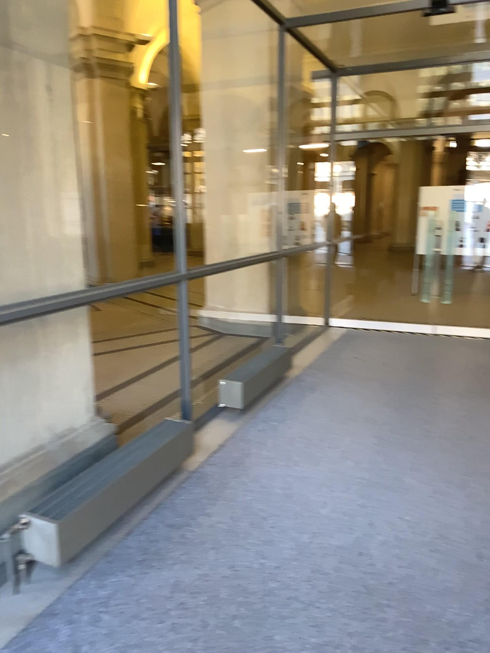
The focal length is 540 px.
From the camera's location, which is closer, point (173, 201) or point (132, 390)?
point (173, 201)

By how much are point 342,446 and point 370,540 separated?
104 cm

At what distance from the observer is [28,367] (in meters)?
2.95

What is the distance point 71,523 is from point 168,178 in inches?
83.9

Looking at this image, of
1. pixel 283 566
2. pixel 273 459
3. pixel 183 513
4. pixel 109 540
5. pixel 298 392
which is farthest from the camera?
pixel 298 392

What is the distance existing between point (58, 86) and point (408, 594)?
306 cm

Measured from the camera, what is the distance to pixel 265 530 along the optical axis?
2635 millimetres

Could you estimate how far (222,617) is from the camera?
209 centimetres

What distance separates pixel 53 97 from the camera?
298 centimetres

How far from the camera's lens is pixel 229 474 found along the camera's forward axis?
3.20 metres

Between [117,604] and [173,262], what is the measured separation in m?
2.02

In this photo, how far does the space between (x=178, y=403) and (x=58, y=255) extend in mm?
1212

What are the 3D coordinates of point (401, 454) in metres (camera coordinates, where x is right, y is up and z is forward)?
(1.00, -0.86, 3.44)

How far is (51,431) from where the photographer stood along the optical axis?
10.2 feet

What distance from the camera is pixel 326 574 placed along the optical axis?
7.62 ft

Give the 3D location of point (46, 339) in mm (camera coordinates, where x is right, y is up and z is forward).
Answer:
(-1119, -113, 3059)

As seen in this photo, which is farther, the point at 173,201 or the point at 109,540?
the point at 173,201

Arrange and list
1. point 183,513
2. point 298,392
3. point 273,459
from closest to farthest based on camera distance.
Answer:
point 183,513 → point 273,459 → point 298,392

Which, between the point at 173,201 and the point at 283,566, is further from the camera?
the point at 173,201

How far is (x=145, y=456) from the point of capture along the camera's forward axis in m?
2.90

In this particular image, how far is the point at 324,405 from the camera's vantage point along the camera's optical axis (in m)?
4.32

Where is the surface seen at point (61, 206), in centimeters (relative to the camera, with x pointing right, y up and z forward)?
(-106, 65, 313)

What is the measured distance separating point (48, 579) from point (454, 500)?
2058mm
